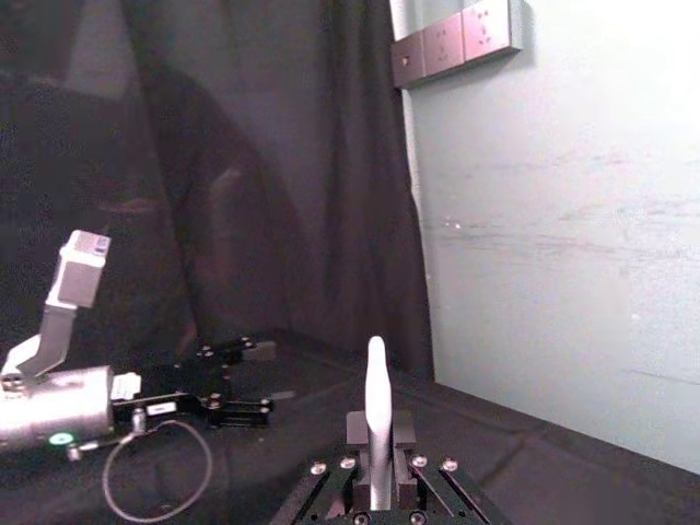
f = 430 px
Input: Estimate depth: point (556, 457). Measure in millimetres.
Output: 413 mm.
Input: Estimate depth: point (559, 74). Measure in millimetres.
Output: 683 mm.
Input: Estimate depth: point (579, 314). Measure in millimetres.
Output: 732 mm.
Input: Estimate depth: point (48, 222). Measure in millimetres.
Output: 699 mm.
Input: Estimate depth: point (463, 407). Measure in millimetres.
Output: 523 mm.
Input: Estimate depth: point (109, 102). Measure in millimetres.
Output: 718 mm.
